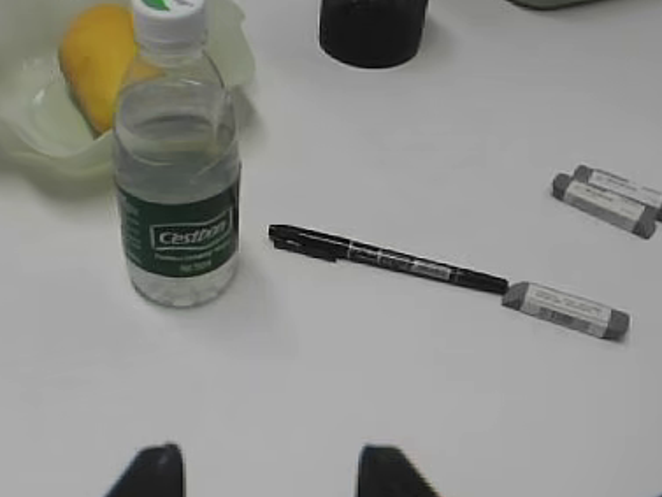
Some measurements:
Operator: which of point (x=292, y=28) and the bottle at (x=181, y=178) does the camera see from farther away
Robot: Point (x=292, y=28)
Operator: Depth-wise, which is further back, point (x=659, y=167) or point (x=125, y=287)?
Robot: Point (x=659, y=167)
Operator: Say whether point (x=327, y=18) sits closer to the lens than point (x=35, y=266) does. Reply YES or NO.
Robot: NO
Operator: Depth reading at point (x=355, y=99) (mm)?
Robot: 612 mm
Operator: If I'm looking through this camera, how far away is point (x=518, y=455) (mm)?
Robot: 416 mm
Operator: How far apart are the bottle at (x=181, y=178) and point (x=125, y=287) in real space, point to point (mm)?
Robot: 98 mm
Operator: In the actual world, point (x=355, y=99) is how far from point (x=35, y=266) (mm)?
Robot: 256 mm
